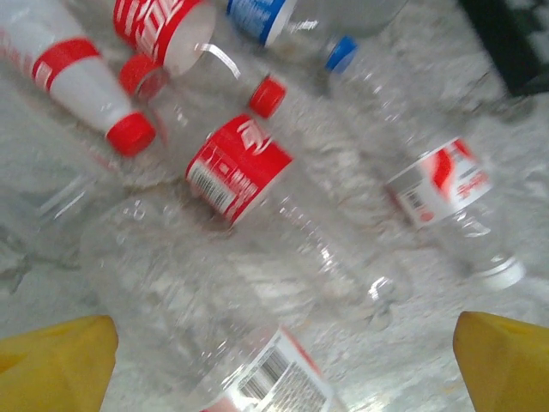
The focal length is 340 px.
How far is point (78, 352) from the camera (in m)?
0.077
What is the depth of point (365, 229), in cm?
28.7
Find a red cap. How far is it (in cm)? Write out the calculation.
Location: (268, 98)
Endpoints: (257, 112), (277, 82)
Apparent span = sqrt((277 - 257)^2 + (112 - 82)^2) = 36 px
Actual span ≈ 2.7 cm
Depth = focal length * actual span / apparent span = 340 * 2.7 / 36 = 25.5 cm
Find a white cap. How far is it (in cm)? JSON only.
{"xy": [500, 278], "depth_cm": 26.4}
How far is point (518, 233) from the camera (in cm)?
33.9
